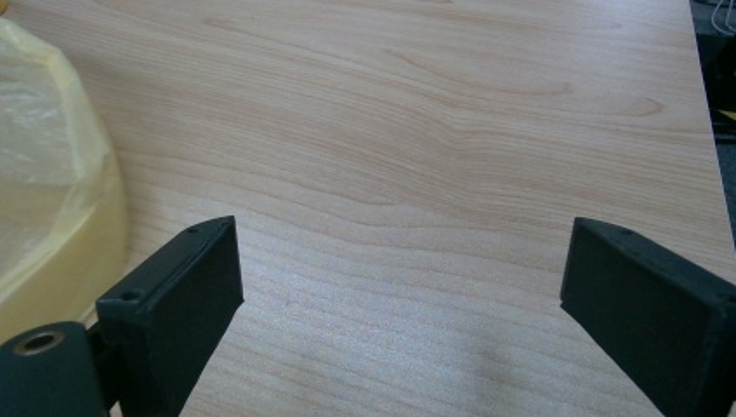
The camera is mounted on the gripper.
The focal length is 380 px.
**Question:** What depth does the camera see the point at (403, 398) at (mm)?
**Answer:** approx. 122 mm

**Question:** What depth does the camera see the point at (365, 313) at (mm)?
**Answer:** approx. 136 mm

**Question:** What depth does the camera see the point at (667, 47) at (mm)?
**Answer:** approx. 204 mm

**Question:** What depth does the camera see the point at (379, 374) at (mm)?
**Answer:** approx. 126 mm

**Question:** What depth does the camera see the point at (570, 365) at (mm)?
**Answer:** approx. 125 mm

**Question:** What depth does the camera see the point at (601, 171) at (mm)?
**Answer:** approx. 165 mm

